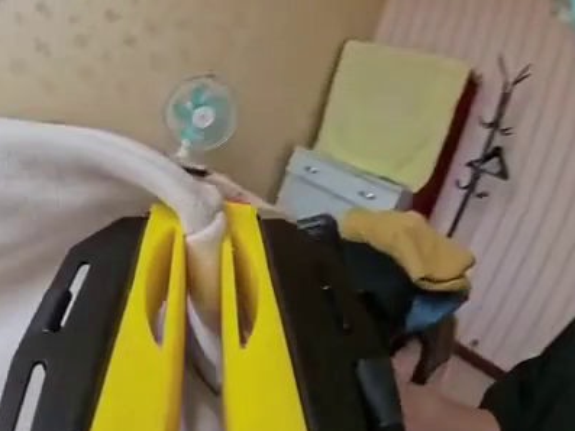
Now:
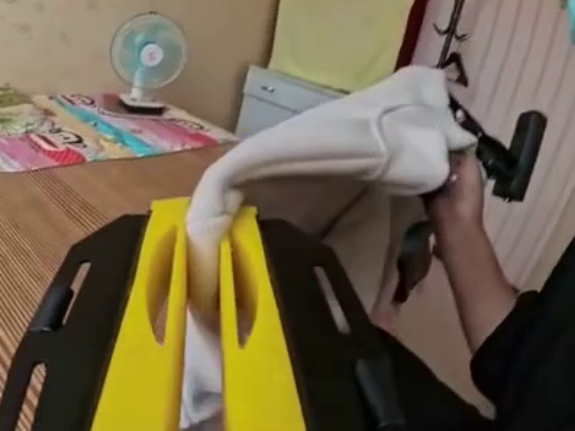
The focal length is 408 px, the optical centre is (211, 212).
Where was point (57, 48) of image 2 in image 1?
[117, 98]
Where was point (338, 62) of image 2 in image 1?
[382, 148]
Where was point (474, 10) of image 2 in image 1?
[520, 104]
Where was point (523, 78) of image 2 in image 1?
[563, 176]
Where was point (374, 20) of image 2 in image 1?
[420, 110]
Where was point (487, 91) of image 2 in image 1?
[527, 189]
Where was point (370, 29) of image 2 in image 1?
[415, 119]
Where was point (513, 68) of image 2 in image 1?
[554, 165]
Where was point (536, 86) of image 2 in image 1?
out of view
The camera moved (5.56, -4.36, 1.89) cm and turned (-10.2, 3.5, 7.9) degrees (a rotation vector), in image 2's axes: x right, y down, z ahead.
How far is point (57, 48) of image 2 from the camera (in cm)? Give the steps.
In image 1: (117, 98)
Lens distortion: too large to triangulate
Estimated depth ≈ 175.1 cm
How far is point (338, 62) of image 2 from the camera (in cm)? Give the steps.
In image 1: (382, 148)
Lens distortion: too large to triangulate
Estimated depth ≈ 244.6 cm
